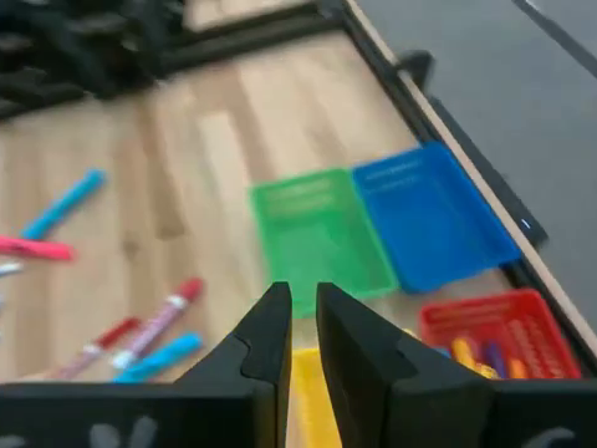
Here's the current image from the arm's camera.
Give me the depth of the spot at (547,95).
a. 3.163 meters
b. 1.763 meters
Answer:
b
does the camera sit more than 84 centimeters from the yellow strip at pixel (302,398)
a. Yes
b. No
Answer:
b
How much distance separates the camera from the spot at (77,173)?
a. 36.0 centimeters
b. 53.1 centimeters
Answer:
b
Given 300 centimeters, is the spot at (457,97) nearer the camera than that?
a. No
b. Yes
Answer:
b
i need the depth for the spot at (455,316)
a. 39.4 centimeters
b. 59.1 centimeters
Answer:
a
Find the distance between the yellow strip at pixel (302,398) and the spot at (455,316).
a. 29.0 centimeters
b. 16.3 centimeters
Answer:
b
